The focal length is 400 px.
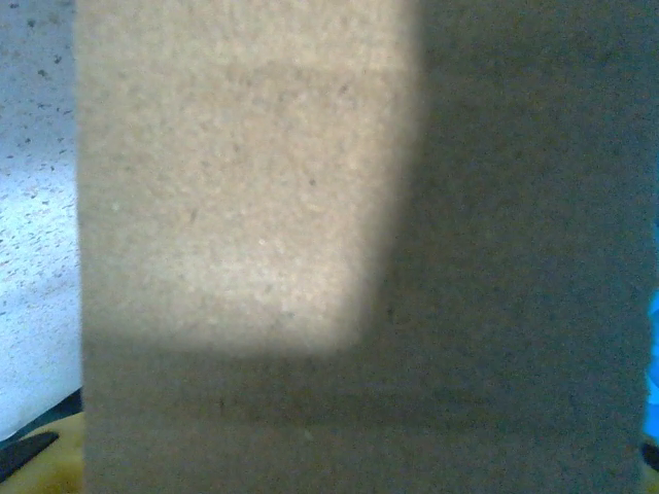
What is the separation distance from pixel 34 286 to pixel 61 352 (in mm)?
206

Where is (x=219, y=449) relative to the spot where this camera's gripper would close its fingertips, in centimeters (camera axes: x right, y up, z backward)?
(-1.4, 1.0, 4.6)

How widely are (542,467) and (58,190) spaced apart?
0.191 meters

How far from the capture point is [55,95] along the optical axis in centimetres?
12.5

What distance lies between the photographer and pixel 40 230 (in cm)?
18.5

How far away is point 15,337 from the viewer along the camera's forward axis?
281 millimetres

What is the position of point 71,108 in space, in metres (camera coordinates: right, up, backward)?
(-0.087, 0.047, -0.134)

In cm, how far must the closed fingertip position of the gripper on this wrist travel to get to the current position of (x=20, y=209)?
15.3

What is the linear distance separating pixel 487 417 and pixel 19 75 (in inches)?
5.56

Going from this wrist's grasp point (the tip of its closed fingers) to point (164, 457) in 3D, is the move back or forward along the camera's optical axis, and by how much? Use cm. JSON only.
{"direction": "back", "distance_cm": 4.6}

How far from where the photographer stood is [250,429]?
47mm

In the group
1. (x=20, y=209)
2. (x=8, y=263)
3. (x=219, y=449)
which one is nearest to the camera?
(x=219, y=449)

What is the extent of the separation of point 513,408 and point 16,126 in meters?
0.155

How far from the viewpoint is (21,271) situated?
206 millimetres

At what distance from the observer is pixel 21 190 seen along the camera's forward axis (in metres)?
0.152

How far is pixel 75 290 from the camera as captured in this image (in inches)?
10.96

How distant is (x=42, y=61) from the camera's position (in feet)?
0.368

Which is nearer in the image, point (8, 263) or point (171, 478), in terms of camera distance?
point (171, 478)

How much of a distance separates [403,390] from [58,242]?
0.218m

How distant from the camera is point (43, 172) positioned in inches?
5.97

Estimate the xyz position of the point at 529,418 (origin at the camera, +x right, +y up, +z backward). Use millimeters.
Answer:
(24, -21, -48)

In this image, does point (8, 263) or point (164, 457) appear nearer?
point (164, 457)

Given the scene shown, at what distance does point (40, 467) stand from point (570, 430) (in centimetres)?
7.1

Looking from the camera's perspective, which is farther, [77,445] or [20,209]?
[20,209]

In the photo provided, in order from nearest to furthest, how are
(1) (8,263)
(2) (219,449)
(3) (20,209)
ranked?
(2) (219,449)
(3) (20,209)
(1) (8,263)

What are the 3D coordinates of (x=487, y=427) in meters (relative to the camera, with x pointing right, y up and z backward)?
(0.019, -0.022, -0.047)

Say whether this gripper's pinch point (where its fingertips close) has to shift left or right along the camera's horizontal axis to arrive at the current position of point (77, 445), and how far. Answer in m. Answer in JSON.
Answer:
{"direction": "left", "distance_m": 0.039}
